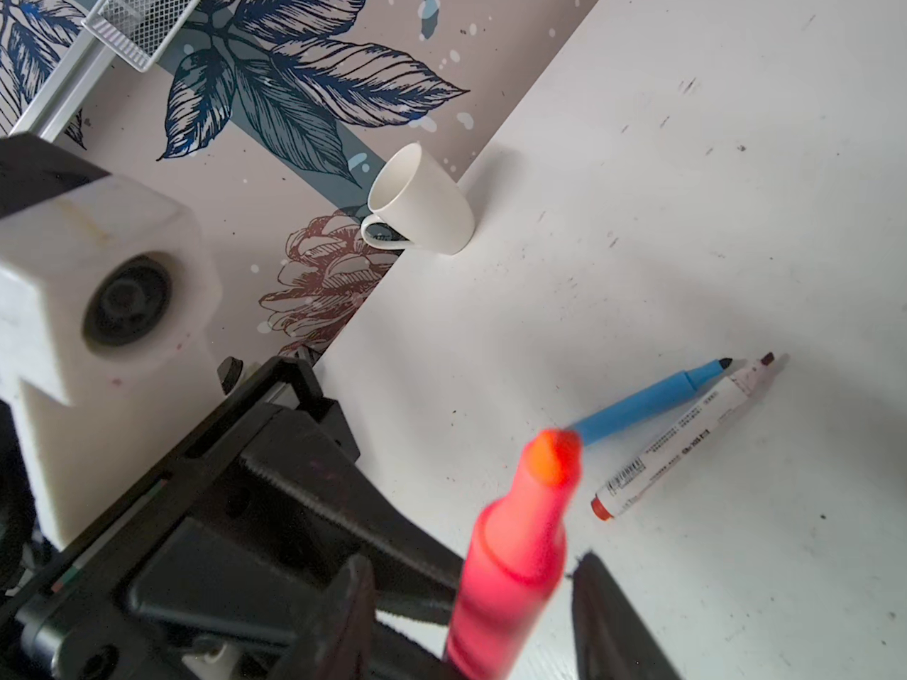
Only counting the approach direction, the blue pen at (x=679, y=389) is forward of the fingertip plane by 176 mm.
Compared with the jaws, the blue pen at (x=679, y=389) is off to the right.
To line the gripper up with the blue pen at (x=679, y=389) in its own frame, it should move 125 mm right and 83 mm down.
